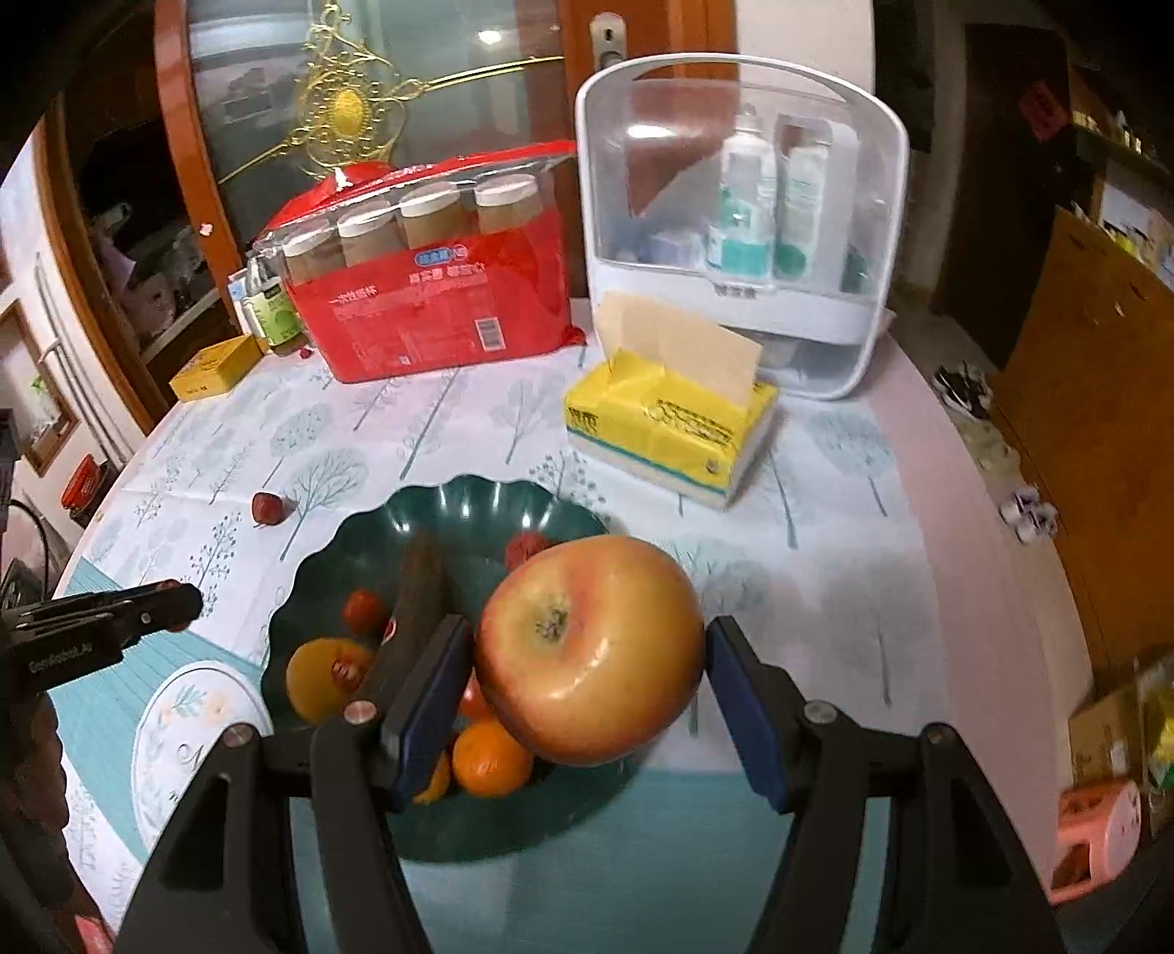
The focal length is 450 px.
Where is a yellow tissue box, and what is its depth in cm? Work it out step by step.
Position in the image: (637, 415)
Endpoints: (651, 480), (677, 373)
Size in the image = sqrt((677 - 651)**2 + (480 - 373)**2) = 110 px
Actual size ~ 7.7 cm
Distance from the camera = focal length * actual size / size in the image = 450 * 7.7 / 110 = 31.5 cm
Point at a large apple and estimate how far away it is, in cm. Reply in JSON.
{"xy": [593, 634], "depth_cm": 9.9}
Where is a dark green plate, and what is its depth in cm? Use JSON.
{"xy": [470, 514], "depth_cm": 29.7}
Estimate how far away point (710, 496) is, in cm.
29.6
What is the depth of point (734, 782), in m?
0.190
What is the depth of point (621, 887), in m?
0.159
